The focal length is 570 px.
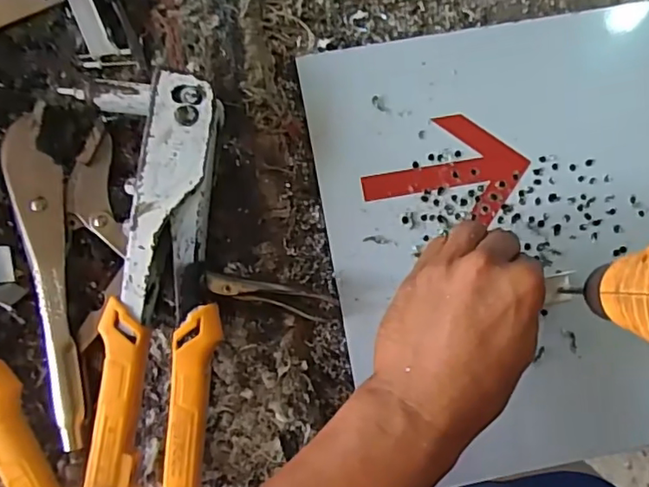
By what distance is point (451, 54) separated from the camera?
1.230 ft

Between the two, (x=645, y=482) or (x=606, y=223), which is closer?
(x=606, y=223)

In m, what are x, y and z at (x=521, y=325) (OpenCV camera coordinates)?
(0.093, 0.039, 0.261)

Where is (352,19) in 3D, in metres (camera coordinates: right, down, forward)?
(0.019, -0.148, 0.387)

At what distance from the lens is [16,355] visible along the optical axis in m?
0.337

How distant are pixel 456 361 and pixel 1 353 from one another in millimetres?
265

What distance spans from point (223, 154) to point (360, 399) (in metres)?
0.172

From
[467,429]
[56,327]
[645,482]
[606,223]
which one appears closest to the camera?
[467,429]

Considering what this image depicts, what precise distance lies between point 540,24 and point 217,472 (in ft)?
1.150

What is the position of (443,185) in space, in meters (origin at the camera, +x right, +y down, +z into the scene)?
(0.076, -0.036, 0.363)

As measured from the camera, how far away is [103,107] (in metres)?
0.340

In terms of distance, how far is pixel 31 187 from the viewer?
13.52 inches

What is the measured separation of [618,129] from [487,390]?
0.216 metres

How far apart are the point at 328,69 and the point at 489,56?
10.6cm

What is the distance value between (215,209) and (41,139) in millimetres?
110

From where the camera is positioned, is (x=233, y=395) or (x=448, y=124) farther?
(x=448, y=124)

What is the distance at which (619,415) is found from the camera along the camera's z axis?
336mm

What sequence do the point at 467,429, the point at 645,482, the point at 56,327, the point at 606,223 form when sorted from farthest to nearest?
the point at 645,482 > the point at 606,223 > the point at 56,327 > the point at 467,429

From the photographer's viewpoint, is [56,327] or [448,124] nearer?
[56,327]

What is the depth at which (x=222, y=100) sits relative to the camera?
1.157ft

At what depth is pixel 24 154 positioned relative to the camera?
346mm

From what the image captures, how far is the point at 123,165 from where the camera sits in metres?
0.357

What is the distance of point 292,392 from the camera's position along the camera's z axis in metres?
0.334
